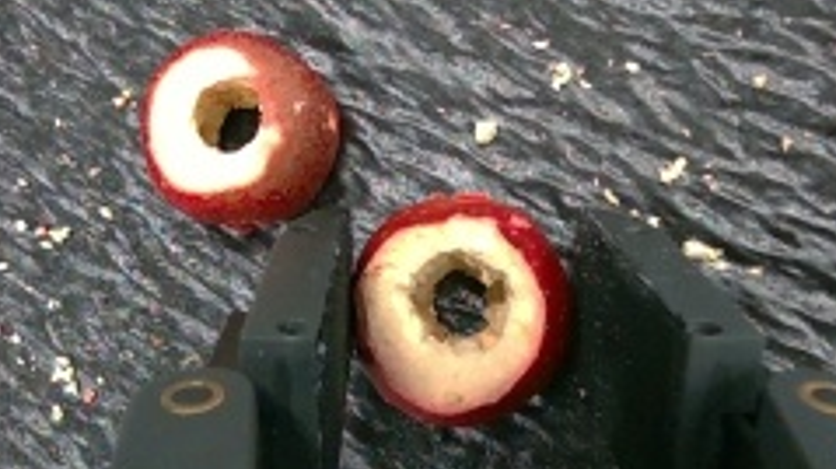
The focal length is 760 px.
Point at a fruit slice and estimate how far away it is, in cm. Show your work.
Pixel: (463, 295)
Endpoints: (461, 194), (461, 421)
Size in the image = 421 - 194 = 227 px
Actual size: about 2.6 cm
Depth = focal length * actual size / size in the image = 760 * 2.6 / 227 = 8.7 cm
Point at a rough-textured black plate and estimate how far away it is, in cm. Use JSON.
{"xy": [788, 50], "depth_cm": 10.6}
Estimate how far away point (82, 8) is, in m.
0.128
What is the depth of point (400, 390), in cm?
8.8
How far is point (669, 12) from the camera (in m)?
0.111
